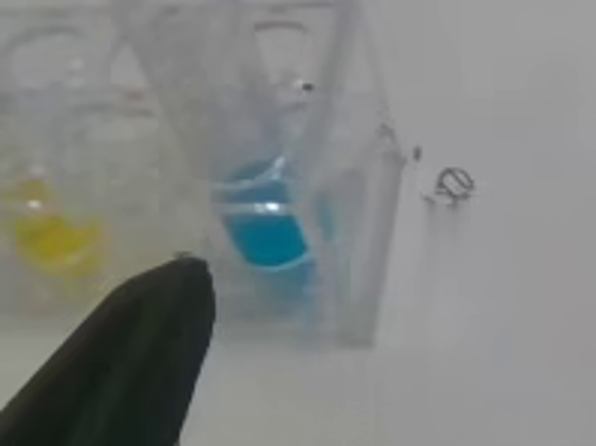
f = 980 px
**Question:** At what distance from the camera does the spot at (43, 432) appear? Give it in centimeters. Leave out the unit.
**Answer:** 9.5

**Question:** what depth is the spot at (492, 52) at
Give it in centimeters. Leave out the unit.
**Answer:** 38.8

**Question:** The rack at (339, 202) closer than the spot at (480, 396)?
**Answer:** Nope.

